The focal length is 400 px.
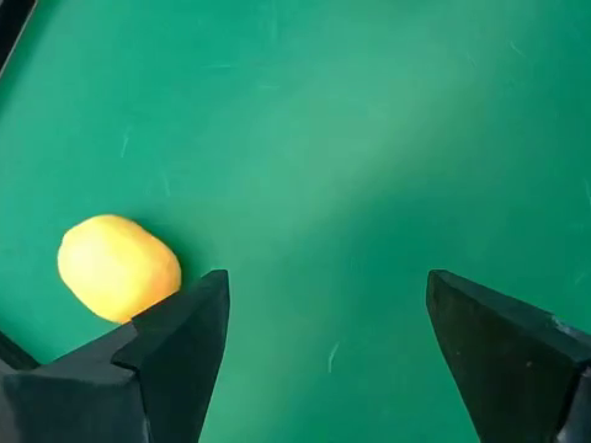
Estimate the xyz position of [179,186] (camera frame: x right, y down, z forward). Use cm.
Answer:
(-7.3, -2.2, 24.9)

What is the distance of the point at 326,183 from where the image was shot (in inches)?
9.18

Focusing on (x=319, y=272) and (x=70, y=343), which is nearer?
(x=319, y=272)

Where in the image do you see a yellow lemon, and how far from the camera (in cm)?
[118, 267], 20.7 cm

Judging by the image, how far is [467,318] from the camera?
0.284ft

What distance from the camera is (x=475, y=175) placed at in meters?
0.219

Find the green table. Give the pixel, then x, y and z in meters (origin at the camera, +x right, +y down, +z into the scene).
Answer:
(413, 137), at (0.066, -0.047, 0.223)

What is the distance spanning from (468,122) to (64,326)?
28.6 centimetres

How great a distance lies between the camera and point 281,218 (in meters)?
0.239

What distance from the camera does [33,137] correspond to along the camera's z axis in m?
0.266

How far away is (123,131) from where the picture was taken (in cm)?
25.4

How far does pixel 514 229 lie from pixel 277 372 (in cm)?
15.9

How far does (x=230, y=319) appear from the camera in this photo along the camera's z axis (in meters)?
0.247

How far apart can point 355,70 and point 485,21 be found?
0.239ft

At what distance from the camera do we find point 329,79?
0.230m

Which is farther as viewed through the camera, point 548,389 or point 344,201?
point 344,201

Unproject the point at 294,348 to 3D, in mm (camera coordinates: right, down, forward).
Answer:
(0, 77, 241)

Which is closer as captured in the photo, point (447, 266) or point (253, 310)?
point (447, 266)

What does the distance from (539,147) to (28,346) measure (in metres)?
0.347
